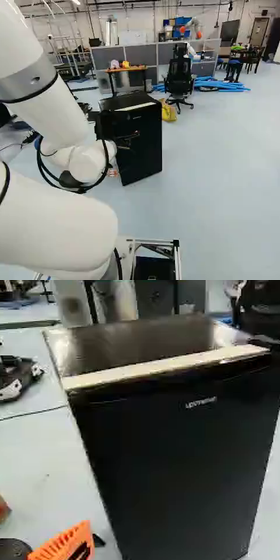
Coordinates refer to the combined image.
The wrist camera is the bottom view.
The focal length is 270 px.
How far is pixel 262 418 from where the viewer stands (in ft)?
2.002

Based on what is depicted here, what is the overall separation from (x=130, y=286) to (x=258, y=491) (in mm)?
3006

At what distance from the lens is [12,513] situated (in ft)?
4.407

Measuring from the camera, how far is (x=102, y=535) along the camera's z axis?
3.780ft

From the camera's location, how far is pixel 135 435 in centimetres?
51.2

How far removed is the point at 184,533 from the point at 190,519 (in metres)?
0.053

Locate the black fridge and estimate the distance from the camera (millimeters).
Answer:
(209, 426), 563 millimeters

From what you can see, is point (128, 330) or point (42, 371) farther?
point (42, 371)

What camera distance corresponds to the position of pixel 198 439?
56.8cm

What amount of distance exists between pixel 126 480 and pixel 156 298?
10.092 ft

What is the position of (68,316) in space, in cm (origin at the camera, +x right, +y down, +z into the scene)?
(-77.3, -114.5, 356.7)

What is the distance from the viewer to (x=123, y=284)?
3.261 m

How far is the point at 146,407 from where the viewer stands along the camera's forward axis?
49.5 cm

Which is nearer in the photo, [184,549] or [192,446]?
[192,446]

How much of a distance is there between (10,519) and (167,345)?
1119mm

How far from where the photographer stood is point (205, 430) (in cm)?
56.3

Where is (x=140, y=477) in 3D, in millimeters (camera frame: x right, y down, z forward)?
(0, 117, 561)

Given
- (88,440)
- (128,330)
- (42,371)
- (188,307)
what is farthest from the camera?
(188,307)
